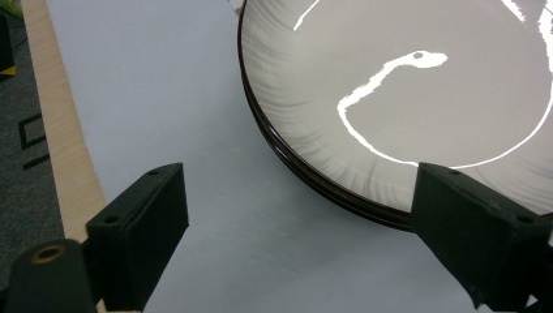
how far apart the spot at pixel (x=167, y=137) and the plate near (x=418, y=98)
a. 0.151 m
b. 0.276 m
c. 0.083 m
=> a
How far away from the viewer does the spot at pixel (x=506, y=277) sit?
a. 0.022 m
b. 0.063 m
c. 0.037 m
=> b
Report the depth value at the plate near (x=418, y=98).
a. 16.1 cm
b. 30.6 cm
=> a
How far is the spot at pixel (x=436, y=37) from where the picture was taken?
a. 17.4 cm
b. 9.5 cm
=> a
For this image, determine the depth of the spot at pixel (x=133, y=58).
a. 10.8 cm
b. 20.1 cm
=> b
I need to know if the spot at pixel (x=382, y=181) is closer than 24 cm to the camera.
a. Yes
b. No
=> a
